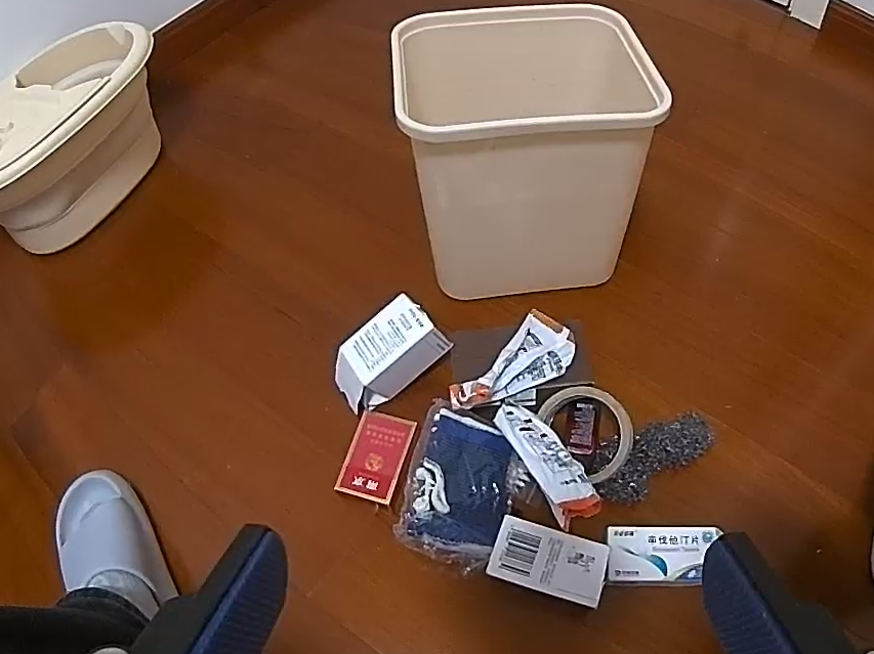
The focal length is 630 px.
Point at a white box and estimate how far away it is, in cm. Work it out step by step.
Pixel: (392, 353)
Edge pixels: (341, 392), (430, 317)
Size in pixels = √((430 − 341)² + (392 − 317)²) = 116 px
Physical size ≈ 13.5 cm
Distance from the camera = focal length × physical size ÷ size in pixels = 630 × 13.5 ÷ 116 = 73.3 cm
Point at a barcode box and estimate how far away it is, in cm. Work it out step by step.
Pixel: (546, 560)
Edge pixels: (494, 545), (605, 579)
Size in pixels = √((605 − 494)² + (579 − 545)²) = 116 px
Physical size ≈ 11.7 cm
Distance from the camera = focal length × physical size ÷ size in pixels = 630 × 11.7 ÷ 116 = 63.5 cm
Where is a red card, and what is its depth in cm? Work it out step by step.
Pixel: (375, 461)
Edge pixels: (361, 498), (391, 415)
Size in pixels = √((391 − 361)² + (498 − 415)²) = 88 px
Physical size ≈ 9.9 cm
Distance from the camera = focal length × physical size ÷ size in pixels = 630 × 9.9 ÷ 88 = 70.9 cm
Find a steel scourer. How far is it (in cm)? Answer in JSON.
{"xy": [664, 455], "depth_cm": 66.9}
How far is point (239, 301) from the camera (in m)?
0.780
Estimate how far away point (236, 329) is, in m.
0.759
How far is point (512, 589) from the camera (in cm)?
60.4
